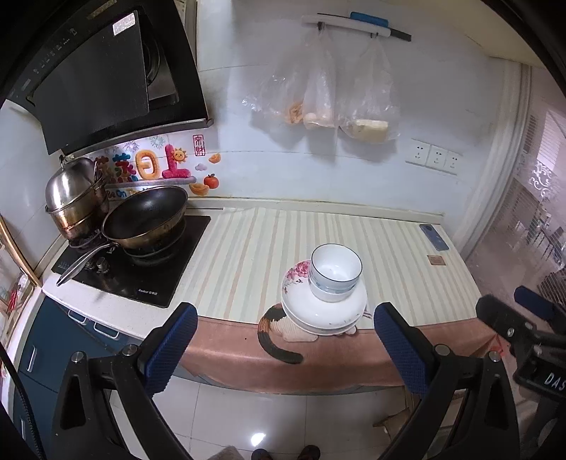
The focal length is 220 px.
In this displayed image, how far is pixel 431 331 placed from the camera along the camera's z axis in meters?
0.430

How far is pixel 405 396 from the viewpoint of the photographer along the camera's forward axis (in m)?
0.839

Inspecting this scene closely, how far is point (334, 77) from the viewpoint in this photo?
0.443 m

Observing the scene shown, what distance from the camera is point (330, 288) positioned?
1.374 ft

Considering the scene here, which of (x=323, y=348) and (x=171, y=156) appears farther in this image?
(x=171, y=156)

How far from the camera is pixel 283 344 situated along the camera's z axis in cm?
42.9

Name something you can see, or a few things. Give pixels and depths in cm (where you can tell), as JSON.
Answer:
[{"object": "steel steamer pot", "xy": [74, 198]}, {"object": "striped counter mat", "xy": [389, 248], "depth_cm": 66.8}, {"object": "stacked plates", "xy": [324, 311], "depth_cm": 45.6}, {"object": "stacked bowls", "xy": [336, 272], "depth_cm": 48.7}, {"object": "black wok", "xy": [147, 219], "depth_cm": 64.0}]

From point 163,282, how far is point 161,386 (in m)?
0.555

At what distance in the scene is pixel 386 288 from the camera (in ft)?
1.792

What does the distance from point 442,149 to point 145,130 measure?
1.015 meters

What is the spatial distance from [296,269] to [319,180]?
356 millimetres

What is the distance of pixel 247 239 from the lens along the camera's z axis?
68.3 cm

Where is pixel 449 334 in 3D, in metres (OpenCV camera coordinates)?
(0.445, 0.256, 0.416)

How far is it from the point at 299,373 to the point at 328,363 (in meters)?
0.073

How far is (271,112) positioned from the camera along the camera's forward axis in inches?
20.29

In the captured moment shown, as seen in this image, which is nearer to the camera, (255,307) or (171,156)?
(255,307)

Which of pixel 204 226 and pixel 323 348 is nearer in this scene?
pixel 323 348

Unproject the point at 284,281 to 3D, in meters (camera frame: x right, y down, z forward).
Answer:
(0.001, 0.097, 0.493)
